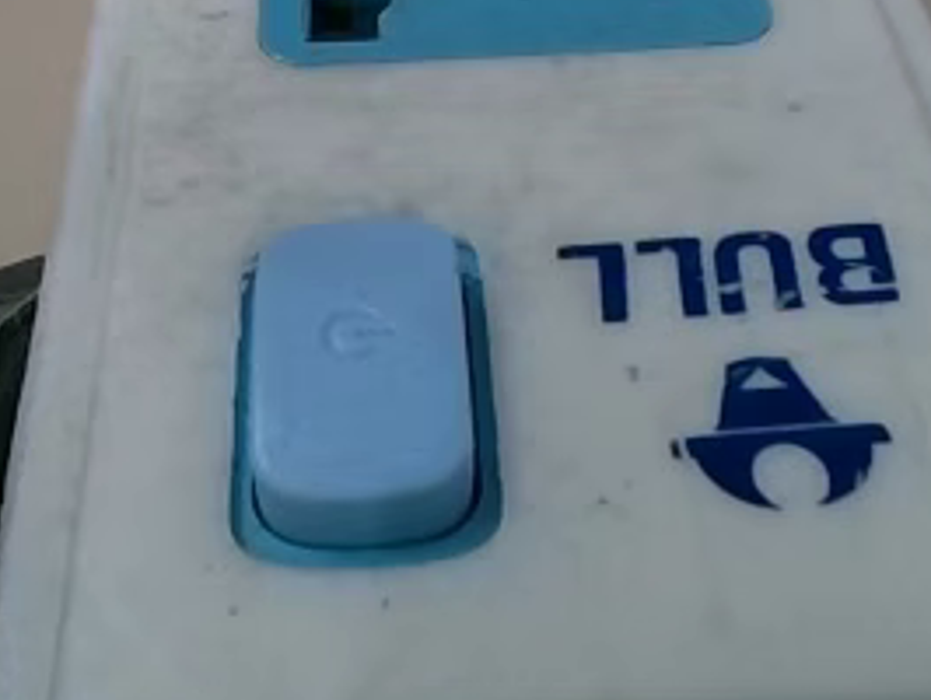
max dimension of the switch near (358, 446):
0.016 metres
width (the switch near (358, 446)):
0.011 metres
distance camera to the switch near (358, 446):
0.064 metres
